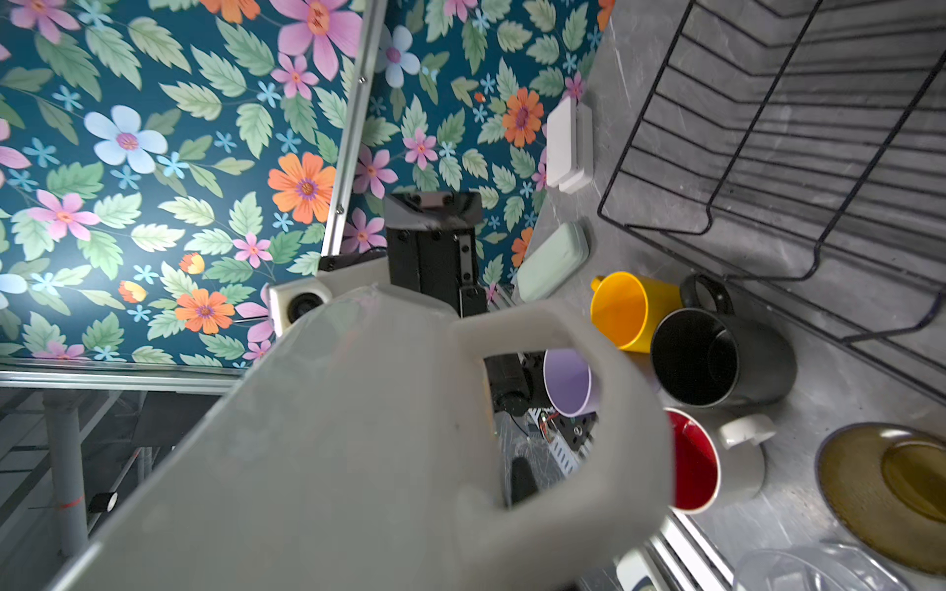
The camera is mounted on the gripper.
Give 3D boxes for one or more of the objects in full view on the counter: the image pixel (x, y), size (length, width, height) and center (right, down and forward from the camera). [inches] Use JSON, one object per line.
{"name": "black mug", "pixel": [701, 357], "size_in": [4.0, 3.2, 3.8], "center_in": [9.2, 1.7, 11.8]}

